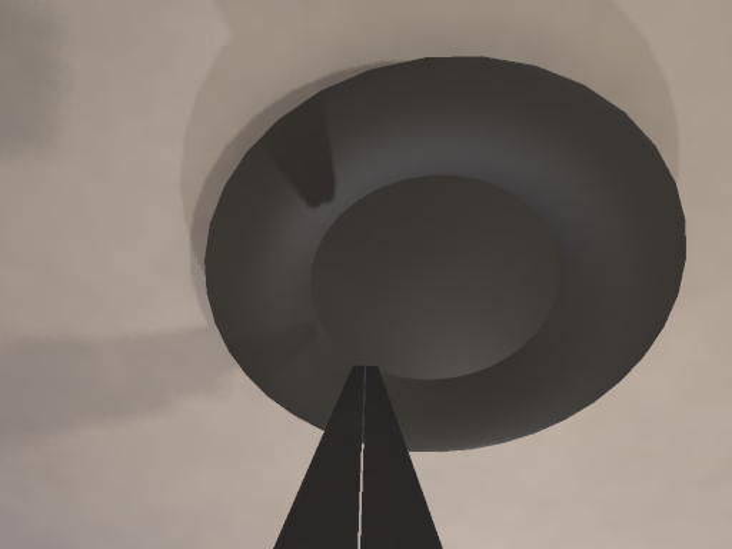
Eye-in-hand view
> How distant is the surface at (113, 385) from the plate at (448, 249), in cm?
approx. 17.6 cm
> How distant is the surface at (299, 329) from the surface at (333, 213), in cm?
approx. 5.4 cm
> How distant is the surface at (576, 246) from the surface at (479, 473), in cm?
approx. 14.9 cm
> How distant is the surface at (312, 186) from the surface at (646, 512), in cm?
approx. 27.1 cm
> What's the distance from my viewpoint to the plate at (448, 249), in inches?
approx. 6.4 in
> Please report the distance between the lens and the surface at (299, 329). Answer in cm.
approx. 18.1 cm
